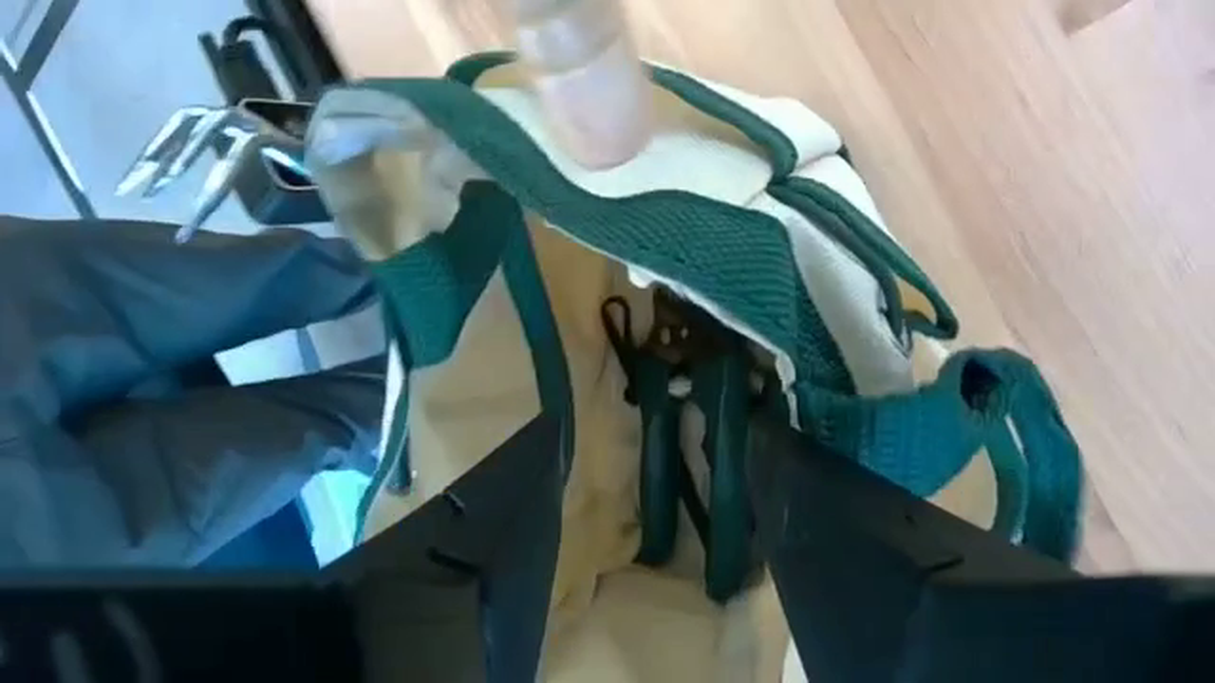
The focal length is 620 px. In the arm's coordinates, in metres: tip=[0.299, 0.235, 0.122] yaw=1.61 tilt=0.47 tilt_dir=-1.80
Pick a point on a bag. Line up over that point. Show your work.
Bag: pixel (407, 164)
Going straight down, the gripper lands at: (794, 311)
Offset right in the picture ≈ -0.055 m
Offset up in the picture ≈ 0.048 m
Picture right, in the arm's axes = (cos(yaw), sin(yaw)) = (cos(1.61), sin(1.61)) = (-0.039, 0.999)
Picture up, in the arm's axes = (-sin(yaw), cos(yaw)) = (-0.999, -0.039)
Move = offset right × picture right + offset up × picture up = -0.055 × (-0.039, 0.999) + 0.048 × (-0.999, -0.039) = (-0.046, -0.057) m
New position = tip + move = (0.299, 0.235) + (-0.046, -0.057) = (0.253, 0.178) m
Distance to move = √((-0.046)² + (-0.057)²) = 0.073 m
Lined up before moving (within 0.02 m)? 0.073 ≥ 0.02, so no
